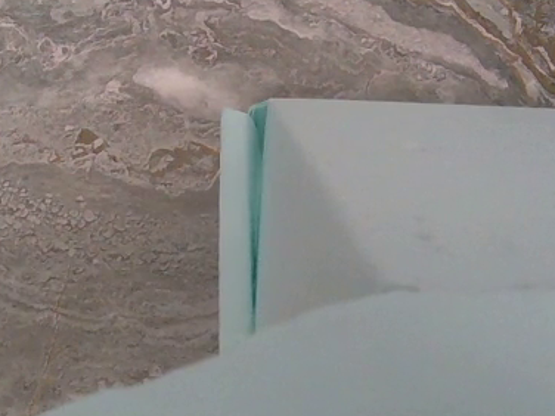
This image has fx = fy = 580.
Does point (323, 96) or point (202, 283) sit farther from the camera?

point (323, 96)

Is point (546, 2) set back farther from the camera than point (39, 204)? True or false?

true

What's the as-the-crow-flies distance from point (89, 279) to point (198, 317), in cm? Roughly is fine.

3

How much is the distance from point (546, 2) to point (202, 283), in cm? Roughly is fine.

16

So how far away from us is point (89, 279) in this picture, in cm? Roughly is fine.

15

